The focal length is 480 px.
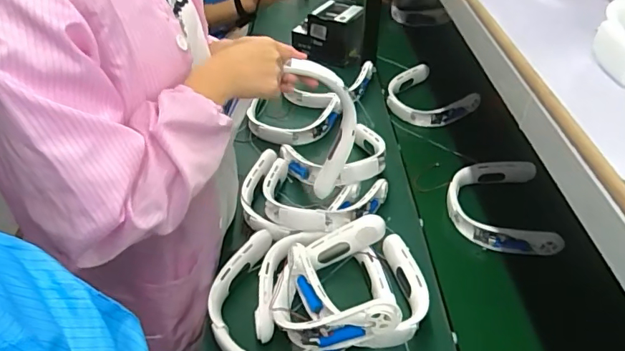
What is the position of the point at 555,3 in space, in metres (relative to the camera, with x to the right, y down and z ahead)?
(0.344, -0.244, 0.658)

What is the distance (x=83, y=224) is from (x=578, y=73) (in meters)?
0.655

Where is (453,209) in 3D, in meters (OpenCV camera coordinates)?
(0.284, 0.069, 0.953)

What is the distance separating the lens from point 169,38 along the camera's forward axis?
1.787 ft

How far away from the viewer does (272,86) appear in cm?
60.0

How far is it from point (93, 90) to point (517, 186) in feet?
2.829

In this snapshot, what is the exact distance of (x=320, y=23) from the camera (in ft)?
4.217

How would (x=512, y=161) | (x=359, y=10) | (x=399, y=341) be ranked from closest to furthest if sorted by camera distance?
(x=399, y=341) → (x=512, y=161) → (x=359, y=10)

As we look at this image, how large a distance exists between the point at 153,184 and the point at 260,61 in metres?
0.198

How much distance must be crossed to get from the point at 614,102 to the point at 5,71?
0.702 meters

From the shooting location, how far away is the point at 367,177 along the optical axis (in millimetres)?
958

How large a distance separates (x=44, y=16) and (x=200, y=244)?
402mm

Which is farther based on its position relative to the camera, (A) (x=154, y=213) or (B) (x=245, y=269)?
(B) (x=245, y=269)

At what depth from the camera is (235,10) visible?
54.60 inches

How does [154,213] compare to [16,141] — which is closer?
[16,141]

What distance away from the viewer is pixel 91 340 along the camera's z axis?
0.287 m

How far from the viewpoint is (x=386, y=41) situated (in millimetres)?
1625

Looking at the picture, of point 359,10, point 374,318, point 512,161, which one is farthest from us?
point 359,10

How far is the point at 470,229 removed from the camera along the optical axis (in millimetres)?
925

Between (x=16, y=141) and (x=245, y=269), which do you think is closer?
(x=16, y=141)

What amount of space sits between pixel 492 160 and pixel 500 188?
0.068m

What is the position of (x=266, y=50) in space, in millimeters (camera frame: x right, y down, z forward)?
(-57, -157, 595)

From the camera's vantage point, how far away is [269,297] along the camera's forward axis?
0.779 metres
